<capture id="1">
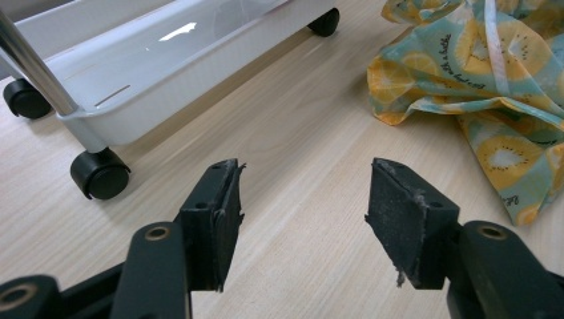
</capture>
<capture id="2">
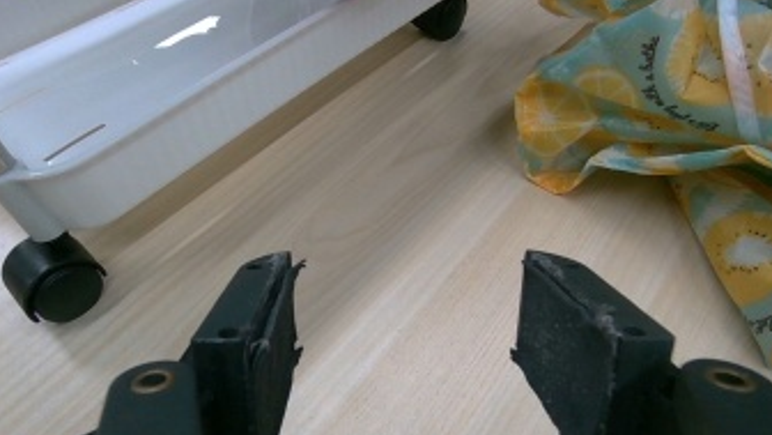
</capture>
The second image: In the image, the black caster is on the left.
